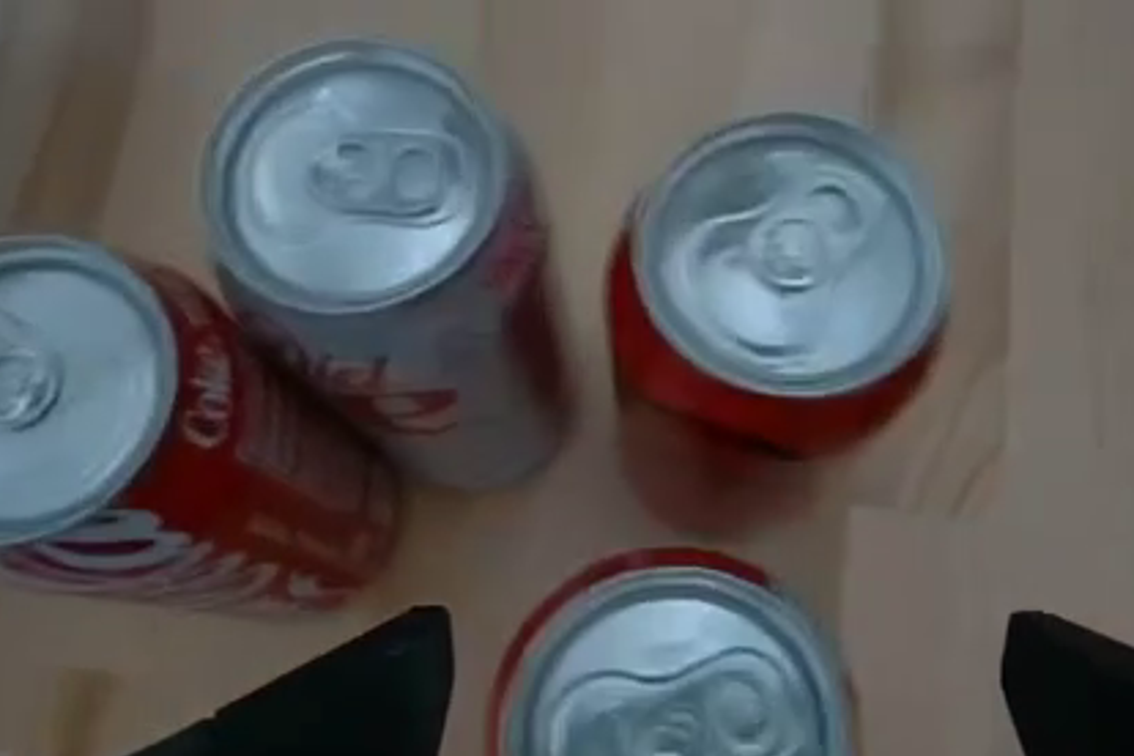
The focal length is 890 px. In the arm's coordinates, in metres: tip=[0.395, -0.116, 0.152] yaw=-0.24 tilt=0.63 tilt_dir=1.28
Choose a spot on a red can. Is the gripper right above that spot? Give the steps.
Red can: pixel (675, 738)
Where the gripper would land: (709, 682)
Offset right in the image ≈ -0.006 m
Offset up in the image ≈ -0.009 m
Image right, in the arm's axes = (cos(yaw), sin(yaw)) = (cos(-0.24), sin(-0.24)) = (0.971, -0.238)
Image up, in the arm's axes = (-sin(yaw), cos(yaw)) = (0.238, 0.971)
Move = offset right * image right + offset up * image up = -0.006 * (0.971, -0.238) + (-0.009) * (0.238, 0.971) = (-0.008, -0.007) m
Goal = tip + move = (0.395, -0.116) + (-0.008, -0.007) = (0.387, -0.123) m
Distance to move = sqrt((-0.008)^2 + (-0.007)^2) = 0.011 m
Lined up (within 0.02 m)? 0.011 < 0.02, so yes
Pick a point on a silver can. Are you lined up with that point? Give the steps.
Silver can: pixel (382, 250)
Where the gripper would land: (709, 682)
Offset right in the image ≈ -0.059 m
Offset up in the image ≈ 0.076 m
Image right, in the arm's axes = (cos(yaw), sin(yaw)) = (cos(-0.24), sin(-0.24)) = (0.971, -0.238)
Image up, in the arm's axes = (-sin(yaw), cos(yaw)) = (0.238, 0.971)
Move = offset right * image right + offset up * image up = -0.059 * (0.971, -0.238) + 0.076 * (0.238, 0.971) = (-0.039, 0.088) m
Goal = tip + move = (0.395, -0.116) + (-0.039, 0.088) = (0.356, -0.028) m
Distance to move = sqrt((-0.039)^2 + 0.088^2) = 0.096 m
Lined up (within 0.02 m)? 0.096 >= 0.02, so no
